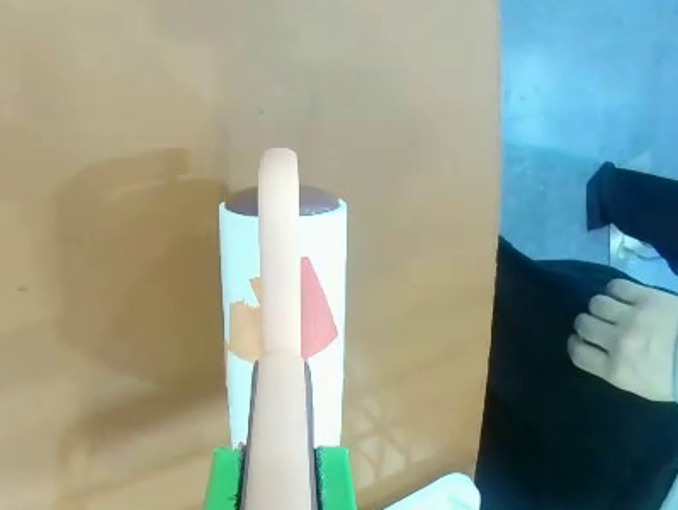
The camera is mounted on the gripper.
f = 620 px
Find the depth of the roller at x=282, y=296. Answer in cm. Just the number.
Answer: 16
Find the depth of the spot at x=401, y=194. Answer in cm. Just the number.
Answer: 30
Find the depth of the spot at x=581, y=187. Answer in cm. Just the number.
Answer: 169
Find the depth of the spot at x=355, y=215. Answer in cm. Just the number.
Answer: 29
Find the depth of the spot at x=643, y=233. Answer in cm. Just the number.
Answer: 166
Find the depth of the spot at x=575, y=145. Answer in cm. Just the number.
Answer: 162
